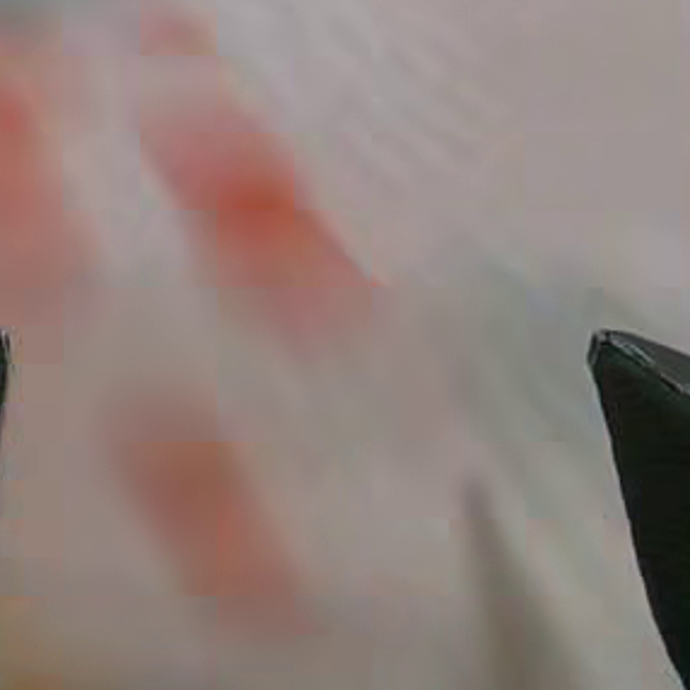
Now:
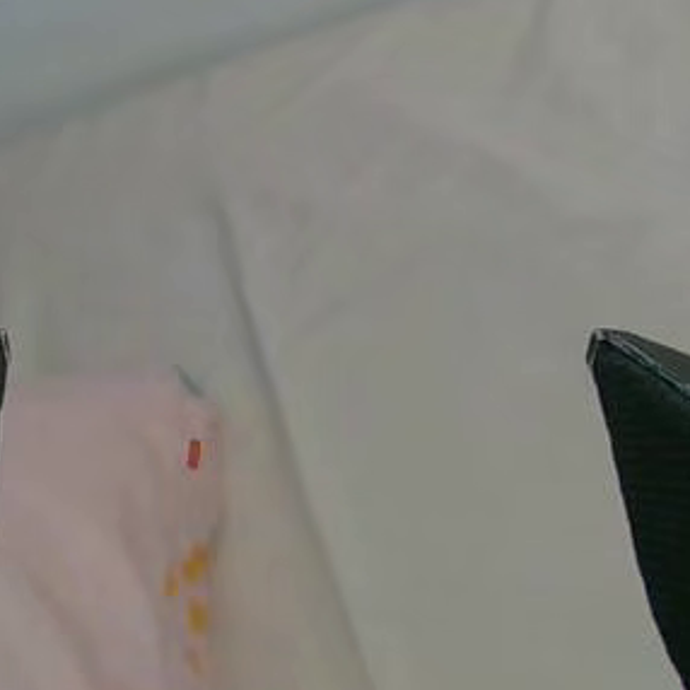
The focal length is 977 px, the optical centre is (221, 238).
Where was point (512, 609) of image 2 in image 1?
out of view
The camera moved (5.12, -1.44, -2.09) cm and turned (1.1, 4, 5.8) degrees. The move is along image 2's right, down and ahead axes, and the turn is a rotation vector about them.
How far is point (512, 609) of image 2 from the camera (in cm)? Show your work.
Match in image 1: out of view, so can't triangulate
Depth: about 41.5 cm
